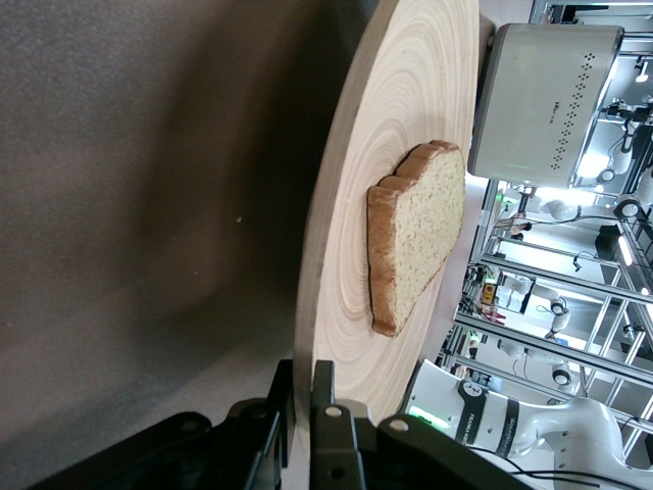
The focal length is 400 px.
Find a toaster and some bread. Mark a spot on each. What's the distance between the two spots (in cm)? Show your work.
Toaster: pixel (546, 97), depth ≈ 60.3 cm
Bread: pixel (413, 235), depth ≈ 27.1 cm
Gap in the image plane ≈ 35.5 cm
Depth gap = 60.3 − 27.1 = 33.2 cm
Straight-line distance = √(gap in the image plane² + depth gap²) = √(35.5² + 33.2²) = 48.6 cm
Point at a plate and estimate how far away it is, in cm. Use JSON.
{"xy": [407, 142], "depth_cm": 27.6}
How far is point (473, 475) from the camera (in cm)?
9.1
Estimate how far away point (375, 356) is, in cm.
30.7
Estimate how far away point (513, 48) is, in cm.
61.1
